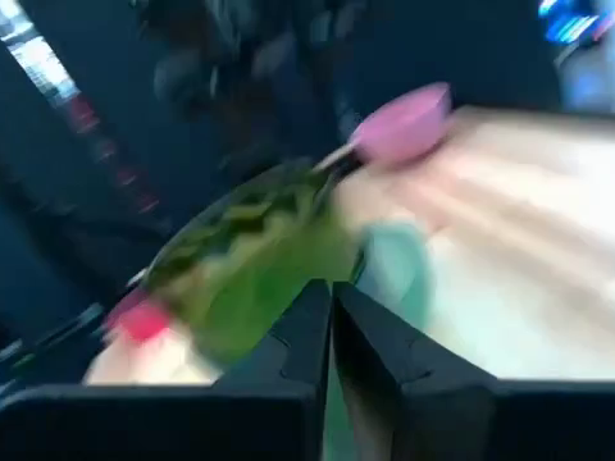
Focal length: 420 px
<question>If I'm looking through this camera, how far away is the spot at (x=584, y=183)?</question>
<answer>0.400 m.</answer>
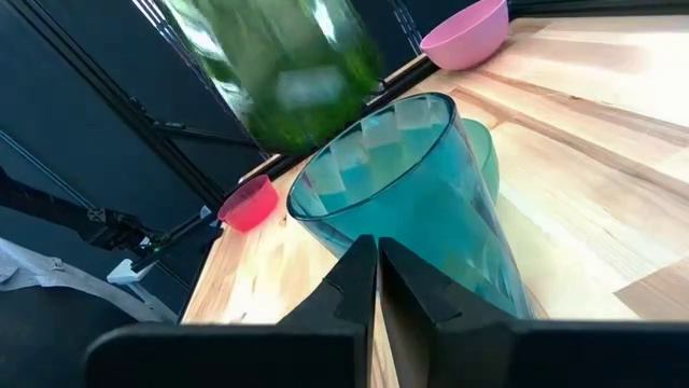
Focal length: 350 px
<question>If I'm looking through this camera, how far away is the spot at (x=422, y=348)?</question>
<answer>0.066 m.</answer>
